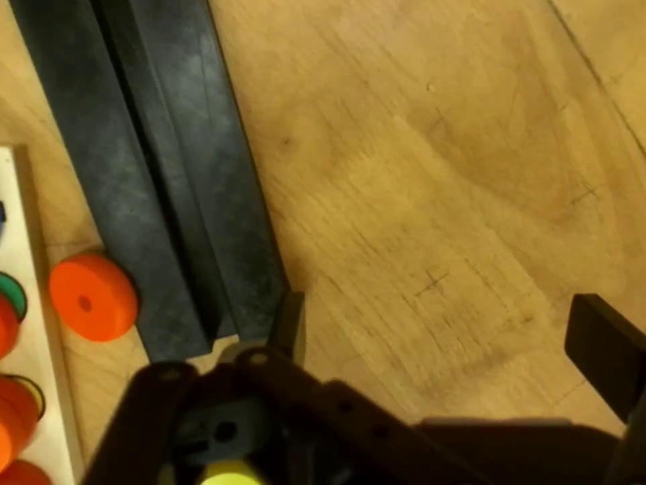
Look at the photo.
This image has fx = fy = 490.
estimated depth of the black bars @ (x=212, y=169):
7.5 inches
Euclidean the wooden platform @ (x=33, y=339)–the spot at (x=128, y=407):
5.1 inches
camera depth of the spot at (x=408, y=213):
8.5 inches
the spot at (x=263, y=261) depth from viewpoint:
7.9 inches
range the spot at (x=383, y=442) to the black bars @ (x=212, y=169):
5.3 inches
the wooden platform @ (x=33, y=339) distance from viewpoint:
8.0 inches
